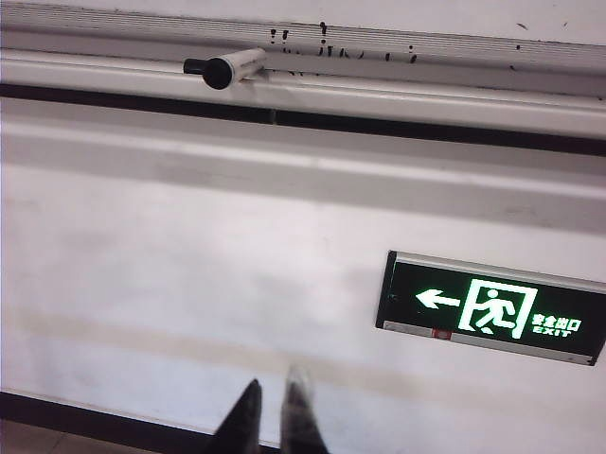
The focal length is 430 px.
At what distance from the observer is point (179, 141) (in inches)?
14.90

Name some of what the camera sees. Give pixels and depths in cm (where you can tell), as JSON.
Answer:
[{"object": "tray", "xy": [426, 95], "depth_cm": 27.0}, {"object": "sign", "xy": [492, 306]}, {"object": "marker", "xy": [229, 66]}]

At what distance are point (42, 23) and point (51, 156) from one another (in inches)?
4.96

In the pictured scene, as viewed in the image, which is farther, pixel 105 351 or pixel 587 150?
pixel 105 351

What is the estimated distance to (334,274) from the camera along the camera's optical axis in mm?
421

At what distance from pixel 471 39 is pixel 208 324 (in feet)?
1.251

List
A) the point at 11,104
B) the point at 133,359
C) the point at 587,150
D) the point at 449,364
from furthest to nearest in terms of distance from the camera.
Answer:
the point at 133,359
the point at 449,364
the point at 11,104
the point at 587,150

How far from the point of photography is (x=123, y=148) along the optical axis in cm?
39.3

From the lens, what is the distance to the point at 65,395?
1.996ft

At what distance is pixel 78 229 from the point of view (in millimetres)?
456

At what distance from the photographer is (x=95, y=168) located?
41.2cm

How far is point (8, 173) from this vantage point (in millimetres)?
435

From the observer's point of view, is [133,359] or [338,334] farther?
[133,359]

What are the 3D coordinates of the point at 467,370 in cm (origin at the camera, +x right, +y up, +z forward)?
(16.4, -15.0, 45.0)

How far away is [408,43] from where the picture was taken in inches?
11.79

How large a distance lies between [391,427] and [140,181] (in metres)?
0.398

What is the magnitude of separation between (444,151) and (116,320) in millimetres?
413

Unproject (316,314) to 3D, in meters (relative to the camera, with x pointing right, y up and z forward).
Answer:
(0.008, -0.093, 0.453)
